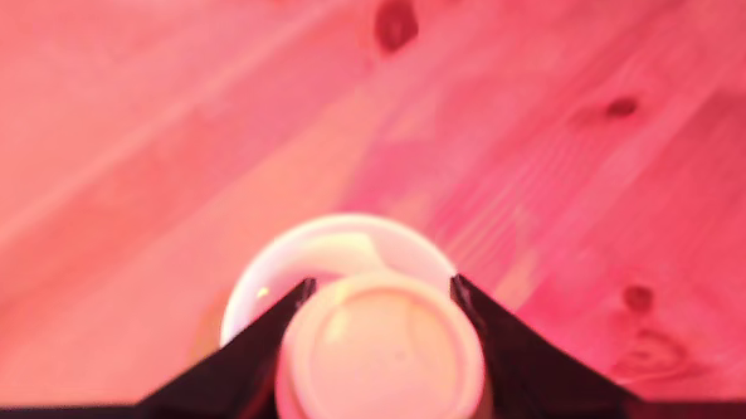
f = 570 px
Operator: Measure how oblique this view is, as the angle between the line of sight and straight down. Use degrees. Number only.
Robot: 21
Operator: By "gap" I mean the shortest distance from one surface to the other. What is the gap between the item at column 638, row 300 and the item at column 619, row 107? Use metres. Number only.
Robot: 0.093
